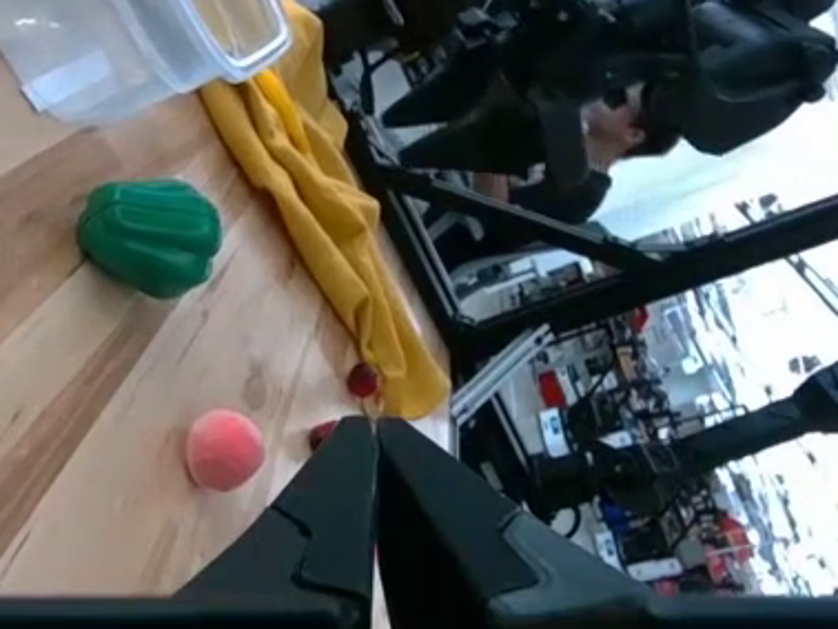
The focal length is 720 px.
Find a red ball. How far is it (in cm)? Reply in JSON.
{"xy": [222, 441], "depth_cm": 30.2}
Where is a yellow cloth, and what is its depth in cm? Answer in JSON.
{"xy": [282, 125], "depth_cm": 51.0}
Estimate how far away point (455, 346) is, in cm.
84.3
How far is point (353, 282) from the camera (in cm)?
52.6
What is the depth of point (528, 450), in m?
0.958
